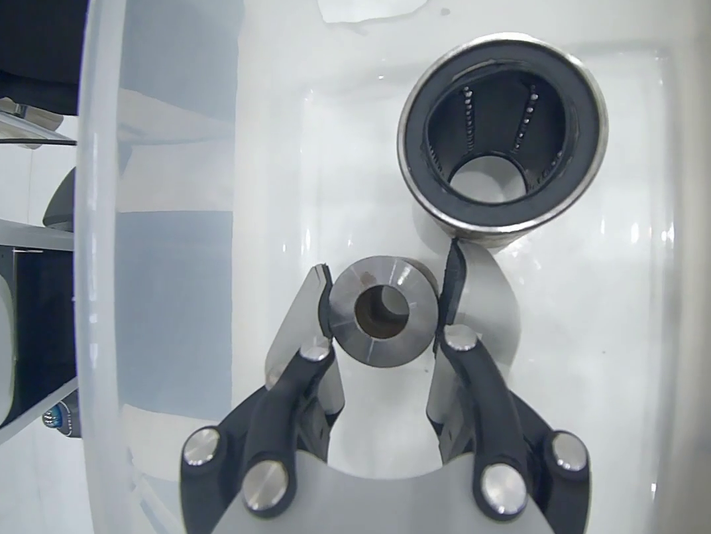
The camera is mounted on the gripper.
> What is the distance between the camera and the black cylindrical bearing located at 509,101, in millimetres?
The black cylindrical bearing located at 509,101 sits about 89mm away.
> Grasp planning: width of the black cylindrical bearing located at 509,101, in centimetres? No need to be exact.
Around 5cm across.
